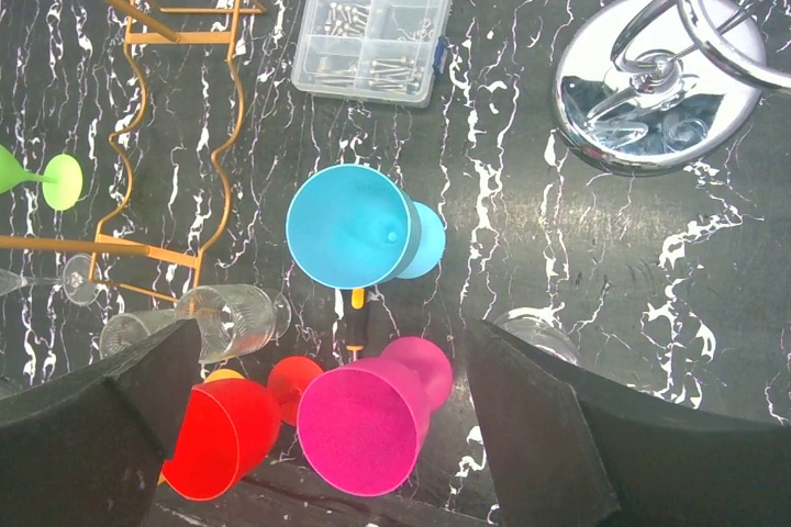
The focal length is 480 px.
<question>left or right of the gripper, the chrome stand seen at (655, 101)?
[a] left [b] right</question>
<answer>b</answer>
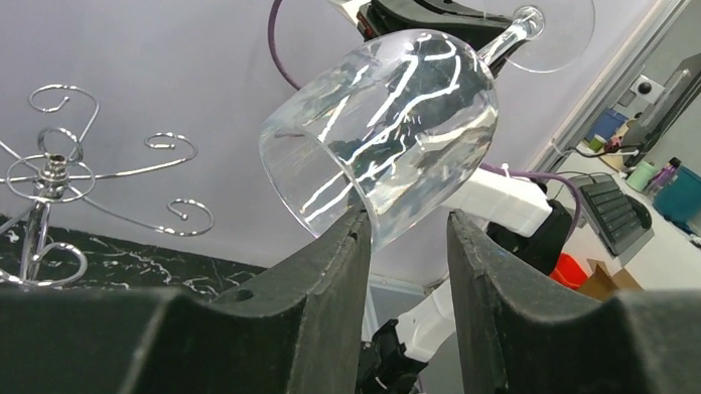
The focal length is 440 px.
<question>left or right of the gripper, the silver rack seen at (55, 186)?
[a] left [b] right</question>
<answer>a</answer>
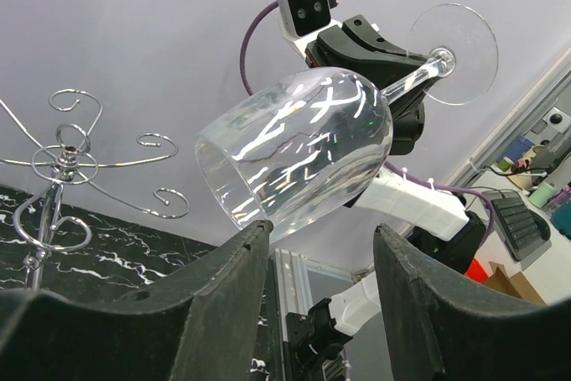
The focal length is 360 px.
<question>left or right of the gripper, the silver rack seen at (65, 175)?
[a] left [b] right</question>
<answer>a</answer>
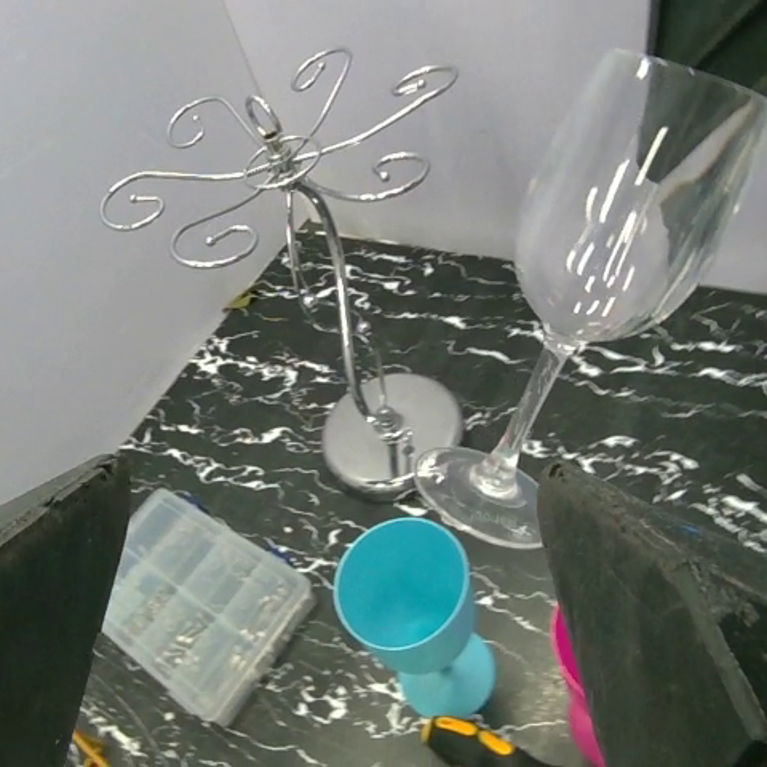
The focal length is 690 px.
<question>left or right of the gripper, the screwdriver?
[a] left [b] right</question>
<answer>b</answer>
